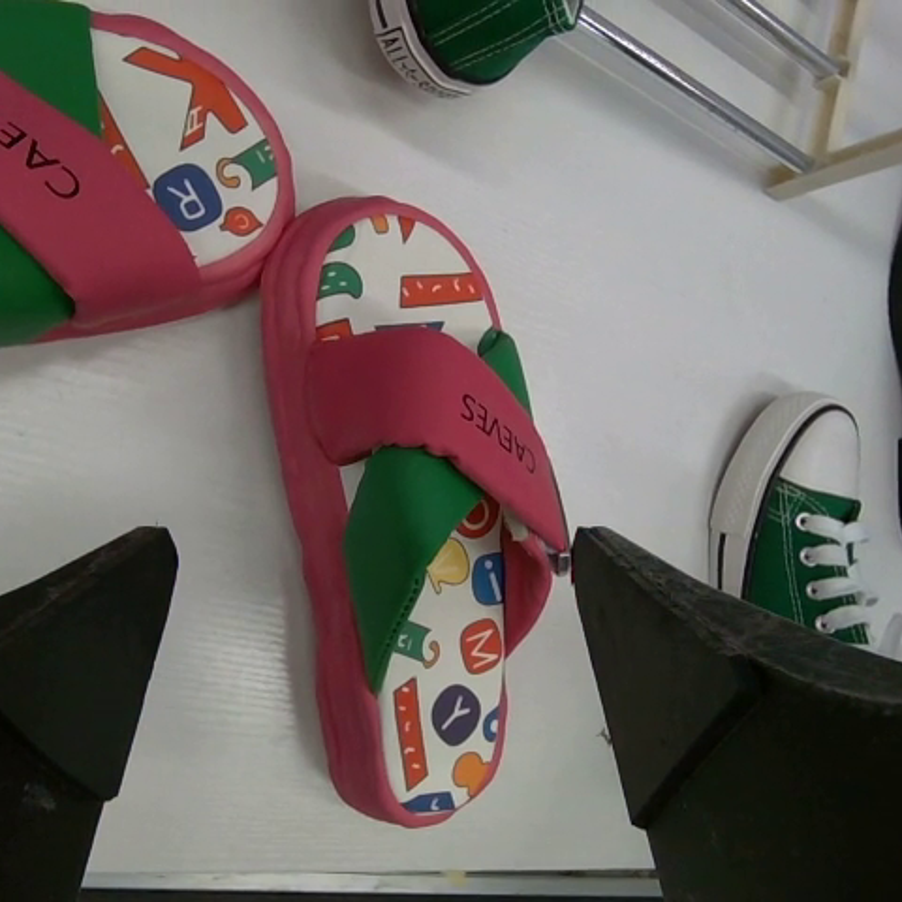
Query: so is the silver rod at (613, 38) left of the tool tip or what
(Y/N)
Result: N.
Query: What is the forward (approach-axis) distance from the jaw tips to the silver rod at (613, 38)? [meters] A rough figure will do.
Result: 0.28 meters.
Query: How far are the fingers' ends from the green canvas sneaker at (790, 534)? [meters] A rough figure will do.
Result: 0.32 meters.
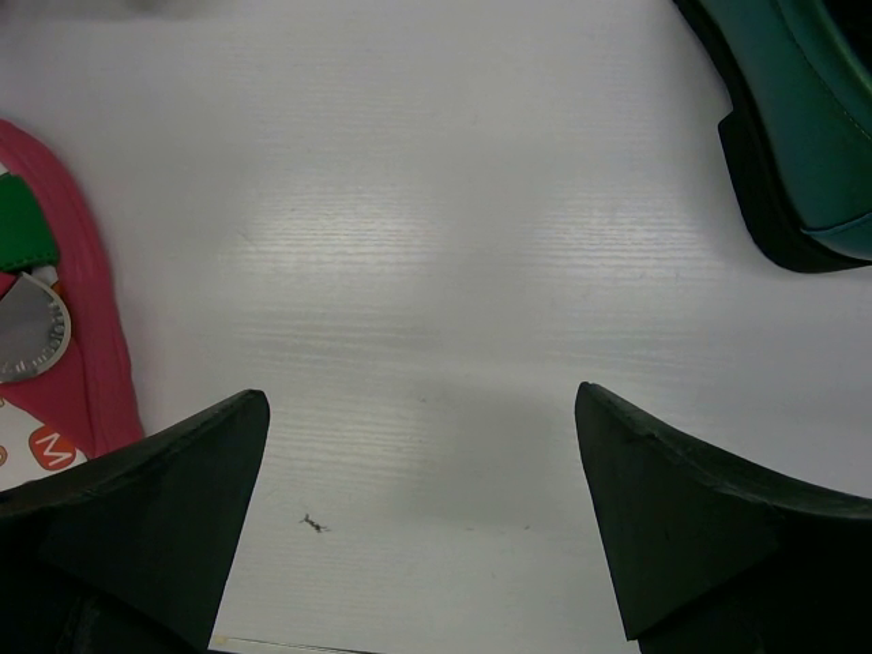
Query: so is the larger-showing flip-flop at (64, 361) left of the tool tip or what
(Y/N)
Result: Y.
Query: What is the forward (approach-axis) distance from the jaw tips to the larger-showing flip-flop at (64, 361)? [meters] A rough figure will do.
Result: 0.07 meters.
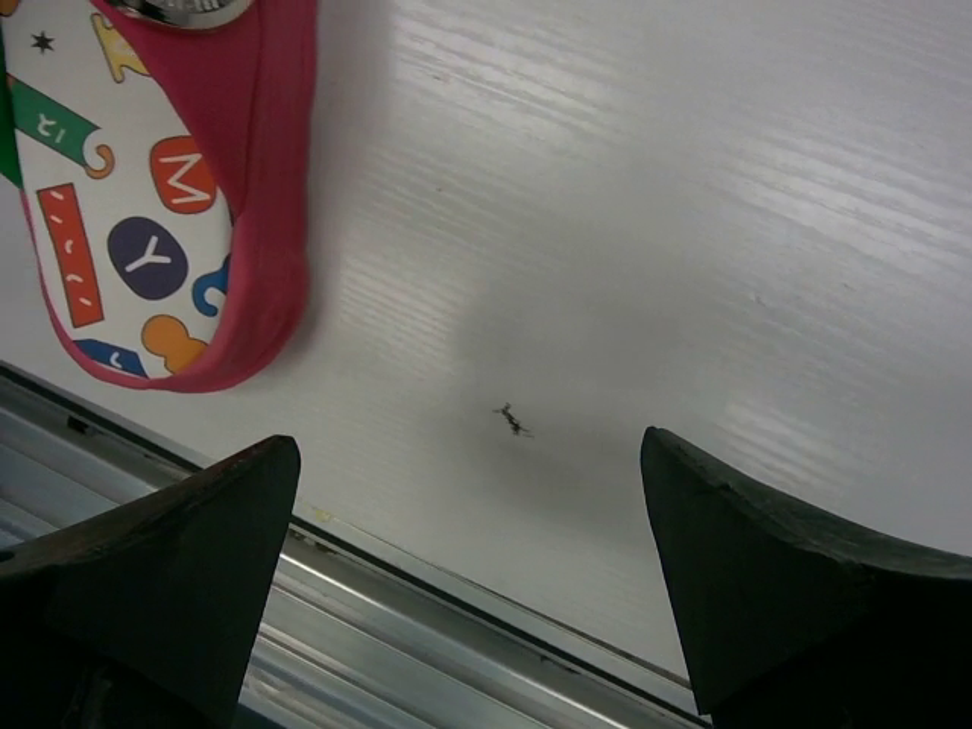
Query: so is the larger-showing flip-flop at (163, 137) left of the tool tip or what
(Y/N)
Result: Y.
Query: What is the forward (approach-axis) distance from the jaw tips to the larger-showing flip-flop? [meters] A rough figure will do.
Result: 0.09 meters.
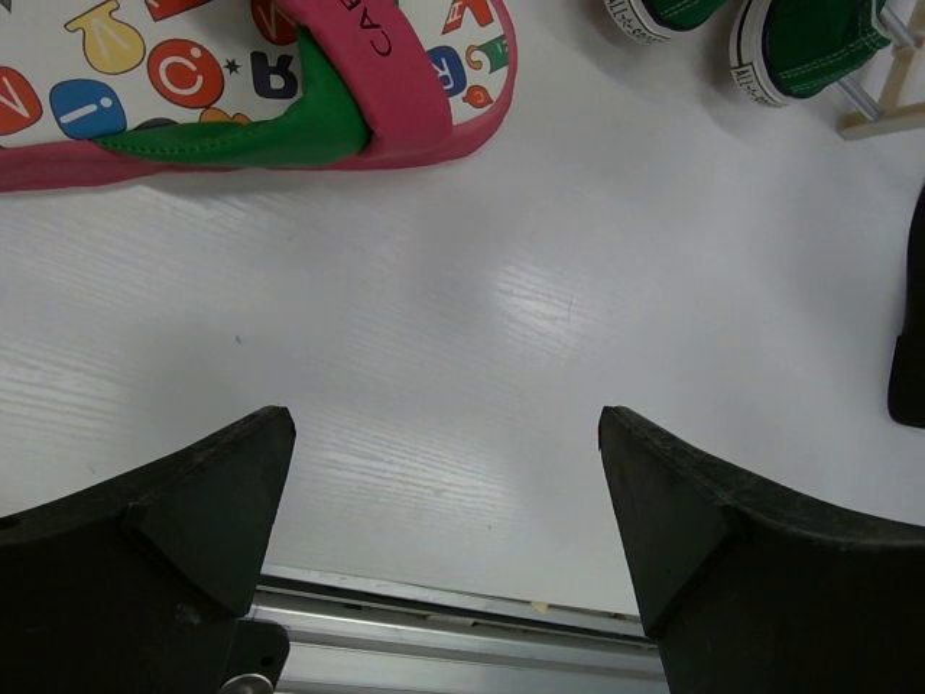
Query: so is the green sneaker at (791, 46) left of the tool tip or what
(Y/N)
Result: N.
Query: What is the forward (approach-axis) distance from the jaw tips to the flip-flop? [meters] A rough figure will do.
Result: 0.13 meters.
